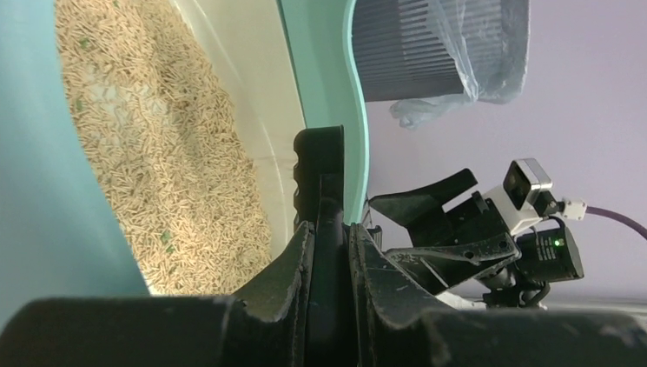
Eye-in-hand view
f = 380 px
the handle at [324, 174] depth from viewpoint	19cm.
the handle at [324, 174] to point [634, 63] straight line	74cm.
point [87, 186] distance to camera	10cm.
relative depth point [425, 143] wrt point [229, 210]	43cm.
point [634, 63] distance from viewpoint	64cm.
